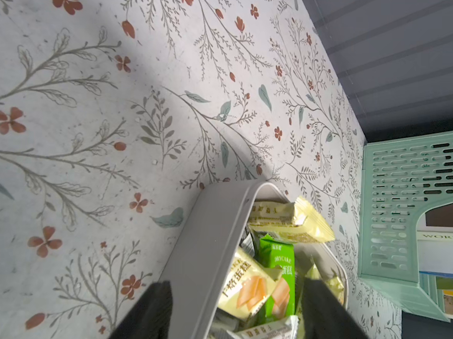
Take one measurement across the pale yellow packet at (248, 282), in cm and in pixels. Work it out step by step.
True span ≈ 4.1 cm
Edge pixels: (232, 314), (258, 263)
Apparent span = √((258 − 232)² + (314 − 263)²) = 57 px
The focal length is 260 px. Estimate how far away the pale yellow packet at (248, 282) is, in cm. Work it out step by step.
Distance from the camera = focal length × true span ÷ apparent span = 260 × 4.1 ÷ 57 = 18.7 cm
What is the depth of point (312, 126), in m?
0.395
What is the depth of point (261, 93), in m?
0.304
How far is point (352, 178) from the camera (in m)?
0.488
